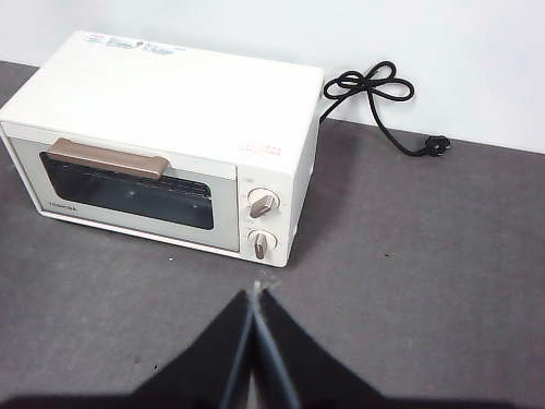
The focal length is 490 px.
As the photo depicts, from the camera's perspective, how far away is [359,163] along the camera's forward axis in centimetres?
83.7

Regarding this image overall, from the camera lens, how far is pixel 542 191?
81.0 cm

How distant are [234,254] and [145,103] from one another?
0.226 metres

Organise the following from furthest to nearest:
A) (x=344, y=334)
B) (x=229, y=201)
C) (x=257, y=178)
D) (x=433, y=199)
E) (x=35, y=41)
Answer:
(x=35, y=41) → (x=433, y=199) → (x=344, y=334) → (x=229, y=201) → (x=257, y=178)

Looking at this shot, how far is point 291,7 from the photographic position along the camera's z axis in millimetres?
785

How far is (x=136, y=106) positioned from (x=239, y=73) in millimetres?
142

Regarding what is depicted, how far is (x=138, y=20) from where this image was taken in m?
0.860

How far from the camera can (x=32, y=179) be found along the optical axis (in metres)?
0.638

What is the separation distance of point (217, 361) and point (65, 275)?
631 millimetres

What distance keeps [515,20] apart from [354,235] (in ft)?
1.268

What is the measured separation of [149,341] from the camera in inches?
23.57

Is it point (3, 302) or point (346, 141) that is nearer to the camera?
point (3, 302)

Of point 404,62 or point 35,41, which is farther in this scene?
point 35,41

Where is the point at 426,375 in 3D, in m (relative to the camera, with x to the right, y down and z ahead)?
(0.183, 0.204, 0.592)

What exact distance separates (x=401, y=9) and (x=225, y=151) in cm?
40.1

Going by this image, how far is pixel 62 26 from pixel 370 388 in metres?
0.981

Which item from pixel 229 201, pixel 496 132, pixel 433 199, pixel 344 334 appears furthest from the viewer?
pixel 496 132

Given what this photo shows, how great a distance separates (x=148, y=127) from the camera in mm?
563

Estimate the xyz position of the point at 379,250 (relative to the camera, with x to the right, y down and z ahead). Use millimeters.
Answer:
(154, 66, 714)

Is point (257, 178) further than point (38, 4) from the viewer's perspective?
No

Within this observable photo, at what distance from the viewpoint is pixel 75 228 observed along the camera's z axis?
70.8 cm

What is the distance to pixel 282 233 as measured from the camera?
0.600 metres

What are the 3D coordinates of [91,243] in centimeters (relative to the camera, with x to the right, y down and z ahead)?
(-25.8, 5.6, 69.2)
